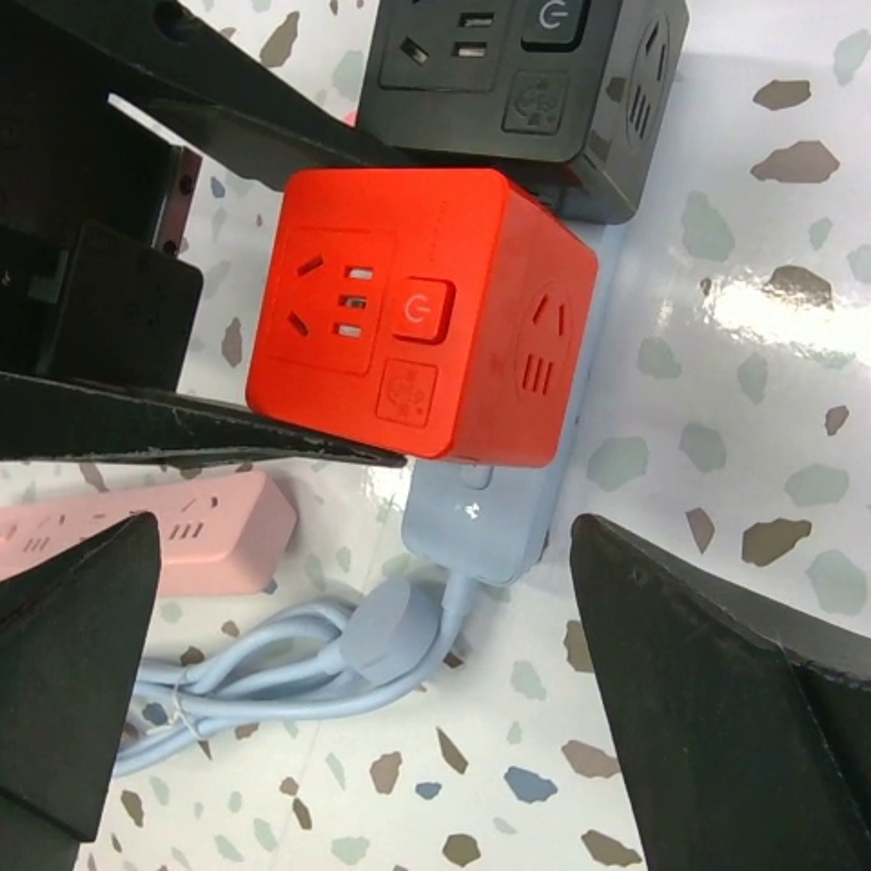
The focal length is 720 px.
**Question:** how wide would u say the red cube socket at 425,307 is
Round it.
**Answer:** 8 cm

